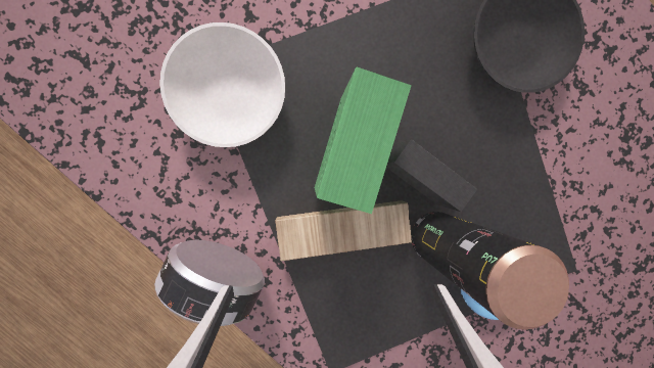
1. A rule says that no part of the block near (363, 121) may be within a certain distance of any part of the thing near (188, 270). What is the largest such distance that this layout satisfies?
91 mm
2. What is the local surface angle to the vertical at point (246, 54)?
47 degrees
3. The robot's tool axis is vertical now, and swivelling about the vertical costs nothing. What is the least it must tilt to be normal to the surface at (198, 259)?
90 degrees
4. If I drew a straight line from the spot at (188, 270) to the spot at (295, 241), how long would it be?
97 mm
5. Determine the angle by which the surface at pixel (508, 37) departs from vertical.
90 degrees
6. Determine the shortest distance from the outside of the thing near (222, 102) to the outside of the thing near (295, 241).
77 mm
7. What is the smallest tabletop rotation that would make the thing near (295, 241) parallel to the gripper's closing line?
6 degrees
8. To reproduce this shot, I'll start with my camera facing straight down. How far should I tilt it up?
5 degrees
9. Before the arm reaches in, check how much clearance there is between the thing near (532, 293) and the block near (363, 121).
70 mm
